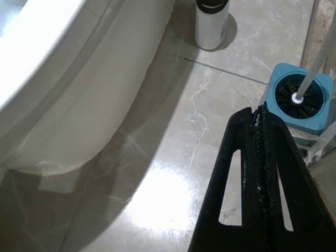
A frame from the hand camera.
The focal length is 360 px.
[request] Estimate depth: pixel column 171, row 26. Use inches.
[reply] roughly 30.7 inches
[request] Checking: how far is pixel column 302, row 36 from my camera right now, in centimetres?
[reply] roughly 77.5 centimetres
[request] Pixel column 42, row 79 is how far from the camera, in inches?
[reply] roughly 13.2 inches
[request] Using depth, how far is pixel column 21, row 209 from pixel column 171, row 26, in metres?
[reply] roughly 0.464 metres
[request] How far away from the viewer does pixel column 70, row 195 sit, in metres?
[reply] roughly 0.685 metres
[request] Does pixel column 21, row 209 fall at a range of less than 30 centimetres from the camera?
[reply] no
